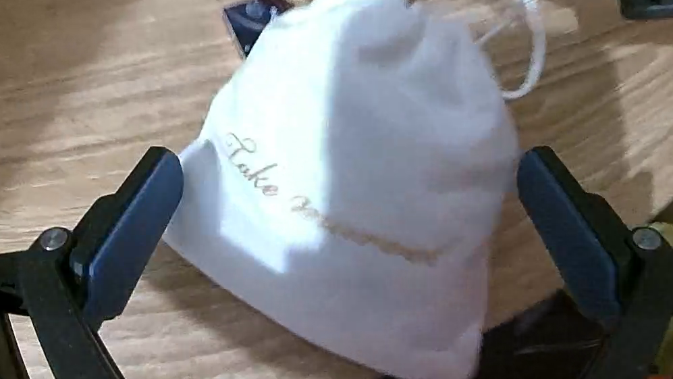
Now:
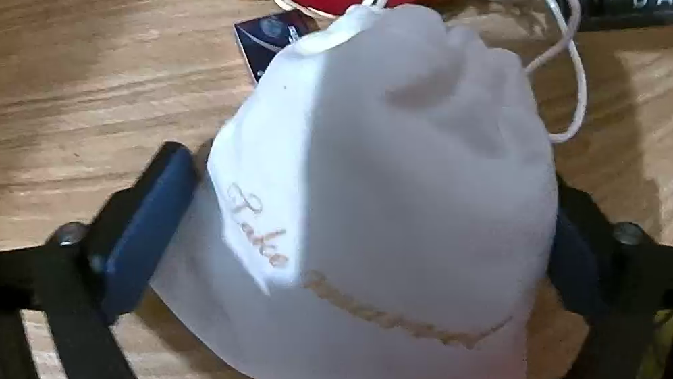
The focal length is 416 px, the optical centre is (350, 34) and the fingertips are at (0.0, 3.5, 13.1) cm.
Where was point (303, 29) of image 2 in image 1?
[283, 8]
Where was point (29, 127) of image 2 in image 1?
[43, 105]
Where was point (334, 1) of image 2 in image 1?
out of view
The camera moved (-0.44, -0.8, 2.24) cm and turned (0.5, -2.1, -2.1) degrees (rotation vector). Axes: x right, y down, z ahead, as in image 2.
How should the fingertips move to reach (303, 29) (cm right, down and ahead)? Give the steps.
Same point in image 1: (283, 8)
Lens distortion: small
Corrected for the turn = (283, 8) rotated by (-0.5, 2.1, 2.1) degrees = (300, 10)
Parallax in y = 10 - 29 = -19 px
Pixels from centre = 10 - 34 = -24 px
Depth = (focal length * move down - pixels from centre * move ahead) / parallax = (416 * (-0.8) - (-24) * 2.24) / (-19) = (-332.8 - (-53.76)) / (-19) = -279.04 / (-19) = 14.7 cm
Right of the camera = (x - centre x) * depth / focal length = (303 - 350) * 14.7 / 416 = -1.7 cm
Down from the camera = (y - centre y) * depth / focal length = (29 - 34) * 14.7 / 416 = -0.2 cm
Offset = (right, down, depth) - fingertips = (-1.7, -0.2, 14.7) - (0.0, 3.5, 13.1) = (-1.7, -3.7, 1.6) cm
Between the fingers? no
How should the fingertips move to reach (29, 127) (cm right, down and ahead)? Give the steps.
Same point in image 1: (43, 105)
Lens distortion: too large to triangulate
Depth by eye: about 11.6 cm
Right of the camera: about -11.8 cm
Down from the camera: about 3.4 cm
Offset = (right, down, depth) - fingertips = (-11.8, 3.4, 11.6) - (0.0, 3.5, 13.1) = (-11.8, -0.1, -1.5) cm
Between the fingers? no
